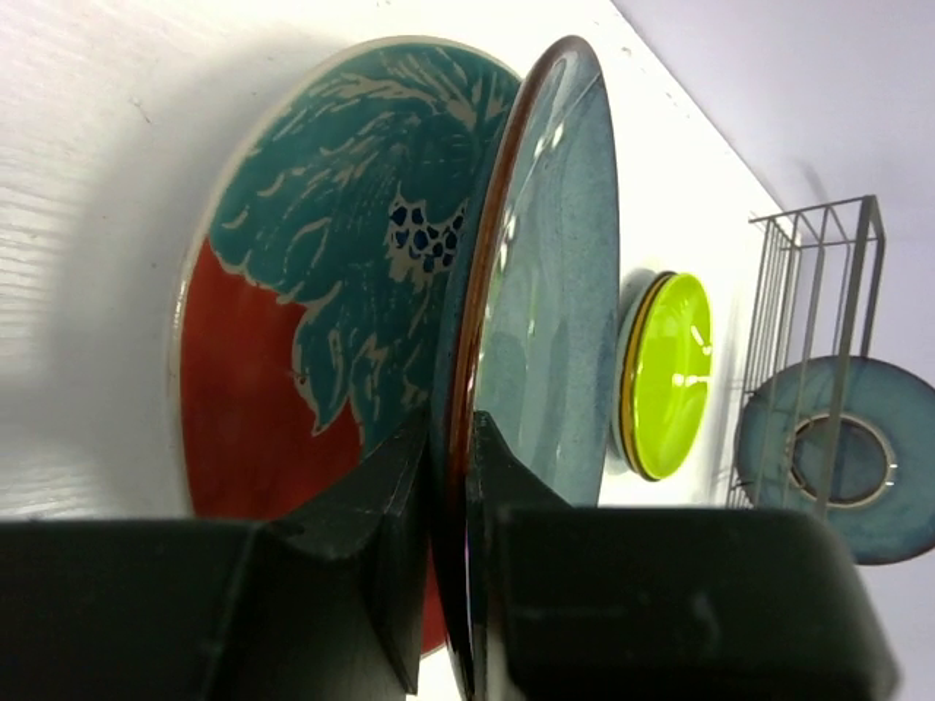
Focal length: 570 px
- From where the camera sits, is the lime green plate at 675,373 closer or farther than the dark teal-blue plate at 548,278?
= farther
- Keeping the lime green plate at 675,373 fixed, does the gripper need to slide rightward to come in line with it? Answer yes or no.
= Yes.
- Are my jaws positioned on the left of the dark teal-blue plate at 548,278? Answer yes or no.
= Yes.
